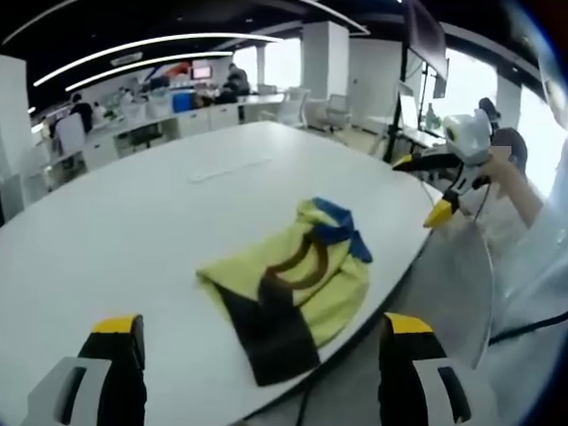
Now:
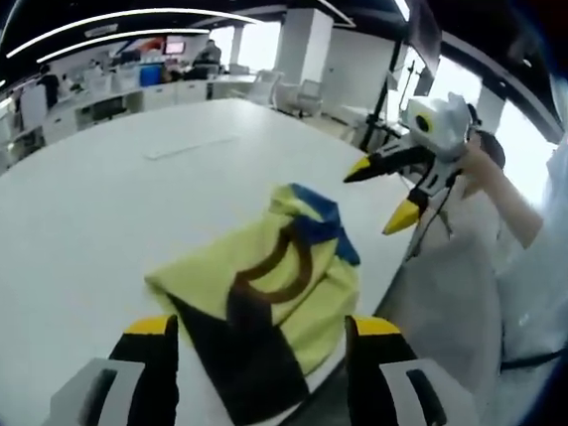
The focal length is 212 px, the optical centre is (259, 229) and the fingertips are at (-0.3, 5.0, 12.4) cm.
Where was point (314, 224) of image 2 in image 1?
[330, 229]
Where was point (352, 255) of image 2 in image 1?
[364, 254]
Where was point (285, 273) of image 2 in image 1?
[306, 267]
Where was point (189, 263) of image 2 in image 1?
[230, 260]
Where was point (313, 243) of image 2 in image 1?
[329, 244]
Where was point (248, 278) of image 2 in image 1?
[276, 271]
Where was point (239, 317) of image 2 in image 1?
[267, 300]
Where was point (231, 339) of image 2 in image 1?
[260, 316]
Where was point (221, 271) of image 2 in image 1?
[255, 266]
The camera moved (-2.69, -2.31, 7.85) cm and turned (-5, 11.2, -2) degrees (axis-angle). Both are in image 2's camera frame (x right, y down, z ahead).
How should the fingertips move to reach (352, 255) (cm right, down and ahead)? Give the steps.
Match in image 1: (364, 254)
Lens distortion: too large to triangulate
Estimated depth ≈ 32.4 cm
Right of the camera ≈ 15.2 cm
Down from the camera ≈ 4.3 cm
Offset = (right, down, depth) − fingertips = (15.2, 4.3, 32.4) − (-0.3, 5.0, 12.4) = (15.5, -0.7, 20.0) cm
If I closed now, would that point be between the fingertips? no
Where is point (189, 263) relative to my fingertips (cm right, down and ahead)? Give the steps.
Match in image 1: (230, 260)
Lens distortion: small
With the camera's turn undone = (230, 260) rotated by (5, -11.2, 2) degrees = (186, 240)
Disparity in y = 240 − 263 = -23 px
Pixels from centre = 240 − 229 = 11 px
Depth = (focal length × move down − pixels from centre × move ahead) ÷ disparity = (212 × (-2.31) − 11 × 7.85) ÷ (-23) = (-489.72 − 86.35) ÷ (-23) = -576.07 ÷ (-23) = 25.0 cm
Right of the camera ≈ -8.8 cm
Down from the camera ≈ 4.3 cm
Offset = (right, down, depth) − fingertips = (-8.8, 4.3, 25.0) − (-0.3, 5.0, 12.4) = (-8.5, -0.7, 12.6) cm
If I closed now, would that point be between the fingertips? no
